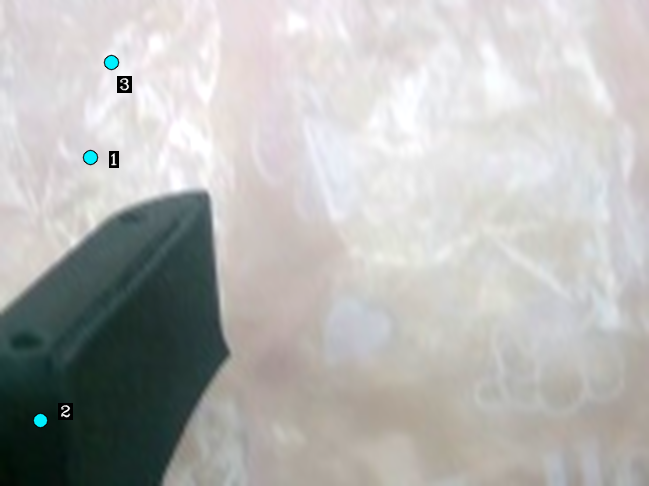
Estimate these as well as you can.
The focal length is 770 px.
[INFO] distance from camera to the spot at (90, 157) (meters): 0.13
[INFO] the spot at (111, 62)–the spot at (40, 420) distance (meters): 0.08
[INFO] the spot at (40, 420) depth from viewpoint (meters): 0.07
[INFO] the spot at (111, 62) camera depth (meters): 0.13
